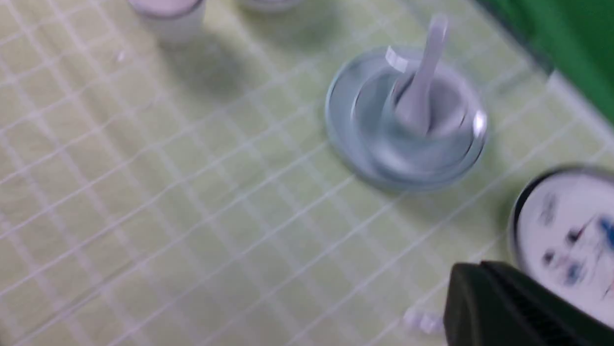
> Pixel 41,241 or pixel 28,45: which one is farther away from the camera? Return JSON.
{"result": "pixel 28,45"}
> Tell me: pixel 540,249 or pixel 535,304, which is nearer the camera? Return JSON.
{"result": "pixel 535,304"}
> I'm wondering how far pixel 41,241 is from pixel 505,89. Measure in mm. Return JSON.
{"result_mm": 525}
